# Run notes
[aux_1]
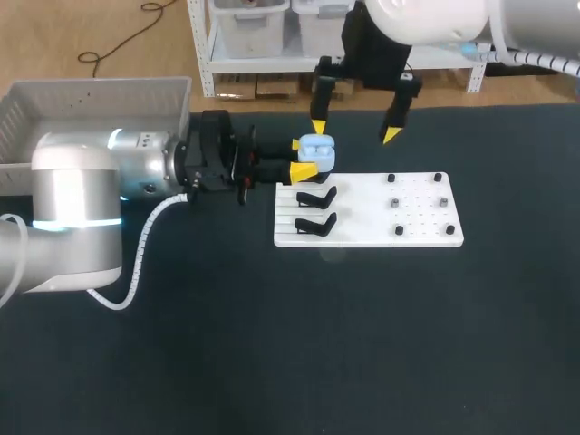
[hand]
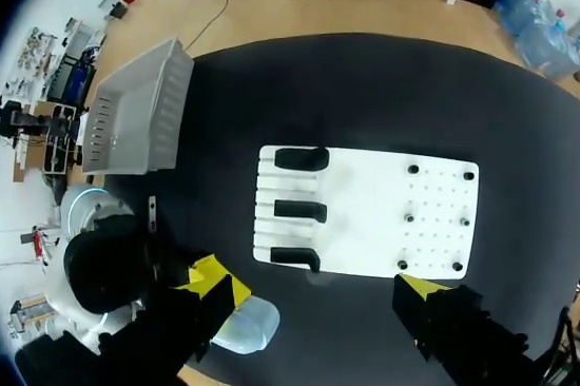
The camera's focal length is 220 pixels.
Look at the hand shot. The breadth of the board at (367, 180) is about 0.16 metres.
